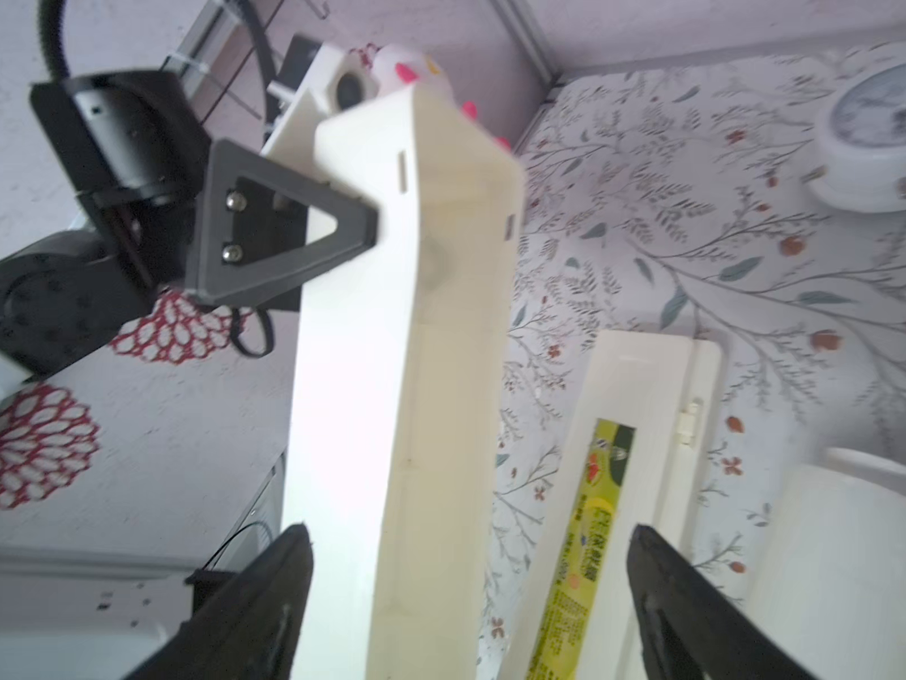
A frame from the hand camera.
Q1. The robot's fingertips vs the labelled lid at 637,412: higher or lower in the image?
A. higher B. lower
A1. B

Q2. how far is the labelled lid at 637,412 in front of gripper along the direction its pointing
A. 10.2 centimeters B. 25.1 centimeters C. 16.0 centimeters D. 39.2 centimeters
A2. C

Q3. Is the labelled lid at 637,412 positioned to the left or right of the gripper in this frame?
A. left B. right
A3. B

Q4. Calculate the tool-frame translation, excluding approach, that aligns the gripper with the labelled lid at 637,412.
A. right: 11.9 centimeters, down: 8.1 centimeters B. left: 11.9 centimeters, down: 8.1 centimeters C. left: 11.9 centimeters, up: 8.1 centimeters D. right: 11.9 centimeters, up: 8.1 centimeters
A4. A

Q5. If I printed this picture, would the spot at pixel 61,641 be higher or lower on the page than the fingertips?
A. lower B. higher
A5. A

